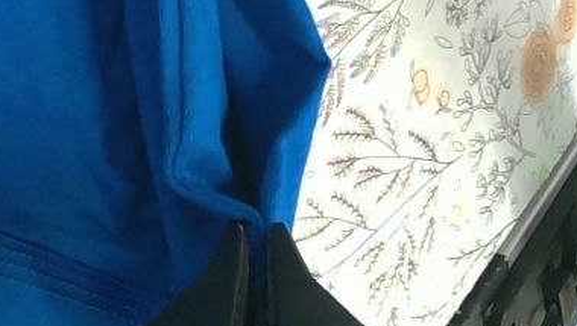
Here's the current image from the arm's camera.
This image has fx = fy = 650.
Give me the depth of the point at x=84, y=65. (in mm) Its depth is about 142 mm.
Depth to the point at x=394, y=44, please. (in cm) It's roughly 24.0 cm from the lens.
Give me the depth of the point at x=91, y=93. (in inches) 5.6 in, roughly.
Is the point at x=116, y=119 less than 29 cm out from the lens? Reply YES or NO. YES
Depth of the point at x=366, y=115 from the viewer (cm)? I'd estimate 23.4 cm.
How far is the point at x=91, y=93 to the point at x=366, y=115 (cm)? About 11.6 cm apart.
